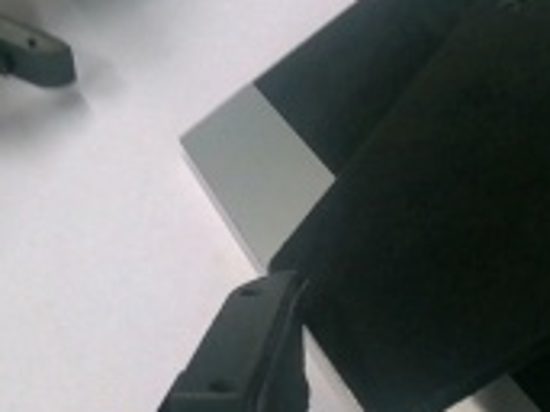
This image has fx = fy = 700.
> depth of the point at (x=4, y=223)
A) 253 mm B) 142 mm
A
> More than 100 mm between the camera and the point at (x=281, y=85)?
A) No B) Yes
B
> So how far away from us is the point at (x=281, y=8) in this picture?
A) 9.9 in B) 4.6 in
A
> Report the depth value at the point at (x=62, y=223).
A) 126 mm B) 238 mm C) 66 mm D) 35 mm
B
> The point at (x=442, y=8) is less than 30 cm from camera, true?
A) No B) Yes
B
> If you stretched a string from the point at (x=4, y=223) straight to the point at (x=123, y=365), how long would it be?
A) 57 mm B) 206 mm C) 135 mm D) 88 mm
D
